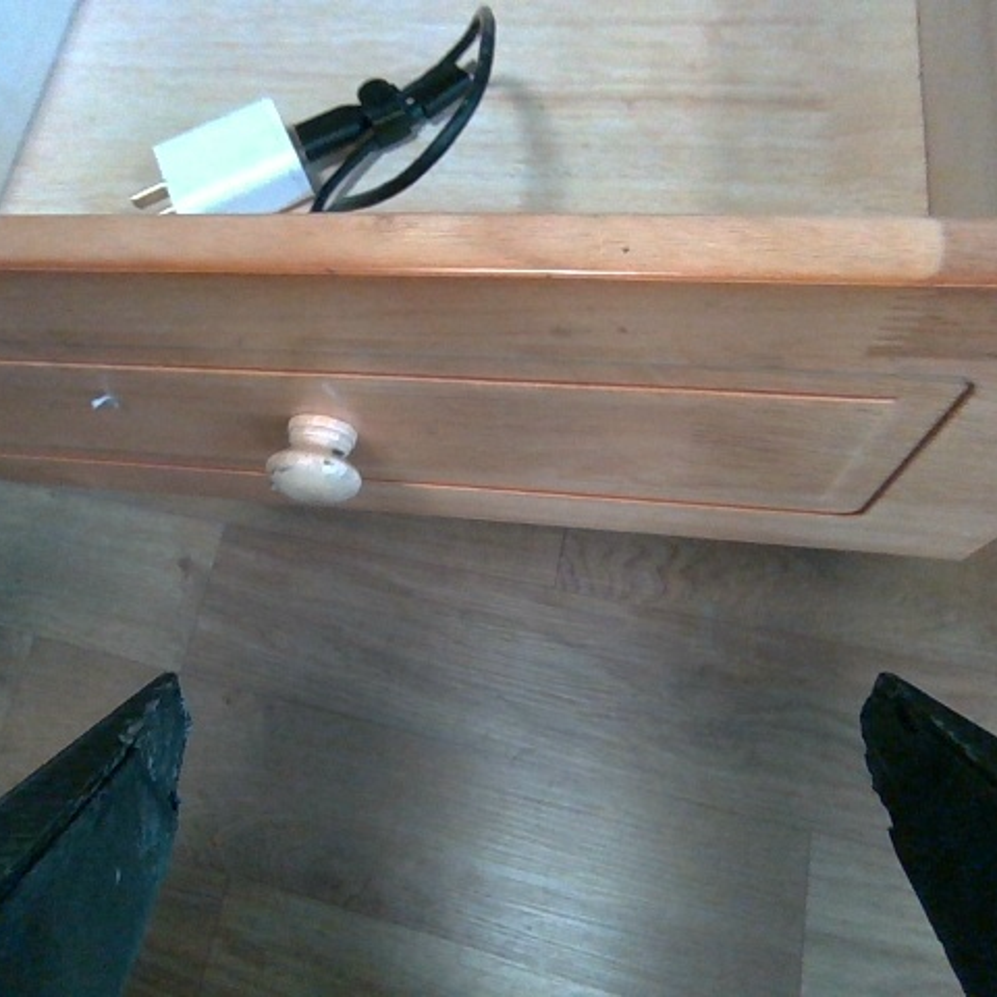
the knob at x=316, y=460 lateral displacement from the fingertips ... Left: 0.039 meters
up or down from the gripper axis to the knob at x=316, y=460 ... Down
